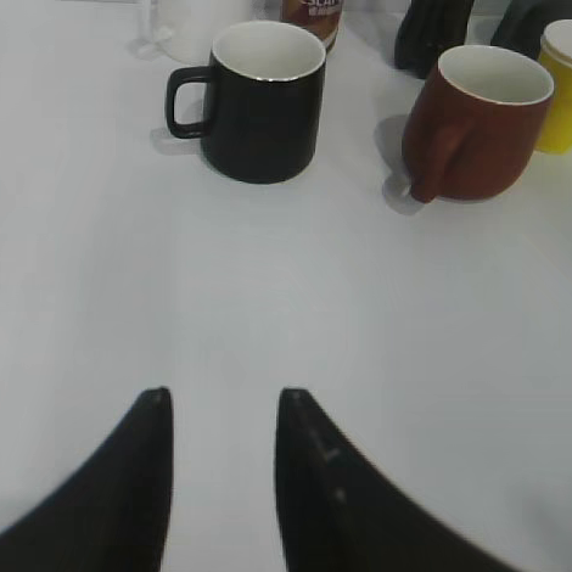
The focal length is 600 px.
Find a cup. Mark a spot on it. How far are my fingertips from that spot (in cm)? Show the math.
Where the fingertips would meet: at (224, 448), depth ≈ 12.0 cm
Cup: at (257, 130), depth ≈ 40.9 cm
Forward = object depth - fingertip depth = 40.9 - 12.0 = 28.9 cm
Right of the fingertips ≈ 2.9 cm
Down from the fingertips ≈ -13.2 cm
Total distance = √(forward² + right² + down²) = √(28.9² + 2.9² + (-13.2)²) = 31.9 cm
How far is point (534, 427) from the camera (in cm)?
32.1
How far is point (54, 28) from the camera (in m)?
0.60
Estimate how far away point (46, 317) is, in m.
0.36
